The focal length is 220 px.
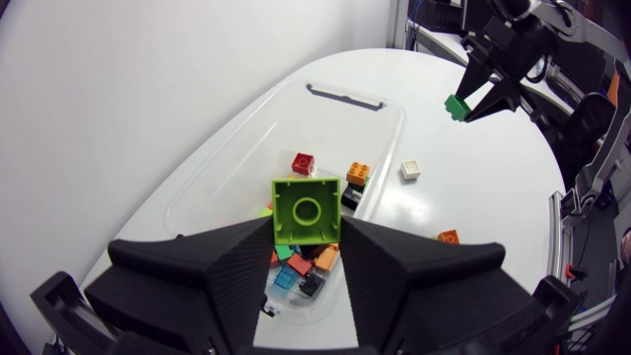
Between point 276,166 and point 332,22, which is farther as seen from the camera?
point 332,22

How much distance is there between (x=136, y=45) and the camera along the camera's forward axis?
0.281 meters

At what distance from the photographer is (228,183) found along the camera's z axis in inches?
10.80

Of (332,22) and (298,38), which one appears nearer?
(298,38)

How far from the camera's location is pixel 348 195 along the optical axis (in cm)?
35.9

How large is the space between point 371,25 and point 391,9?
1.288 feet

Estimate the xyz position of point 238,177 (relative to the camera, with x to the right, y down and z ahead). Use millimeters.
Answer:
(-91, 23, 288)

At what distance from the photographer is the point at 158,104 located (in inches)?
15.02

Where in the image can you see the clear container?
(246,148)

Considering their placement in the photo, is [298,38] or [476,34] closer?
[298,38]

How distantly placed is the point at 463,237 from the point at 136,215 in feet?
2.231

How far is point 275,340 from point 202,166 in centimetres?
26.7

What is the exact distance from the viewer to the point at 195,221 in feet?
0.766

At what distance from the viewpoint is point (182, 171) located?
1.529 ft

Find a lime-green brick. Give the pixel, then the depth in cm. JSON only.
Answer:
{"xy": [307, 209], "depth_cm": 10.7}

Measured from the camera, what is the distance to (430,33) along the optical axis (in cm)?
96.6

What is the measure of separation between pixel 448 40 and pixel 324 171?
3.622ft

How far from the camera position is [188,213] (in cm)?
22.3

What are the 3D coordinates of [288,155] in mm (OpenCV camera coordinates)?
(-31, -10, 391)
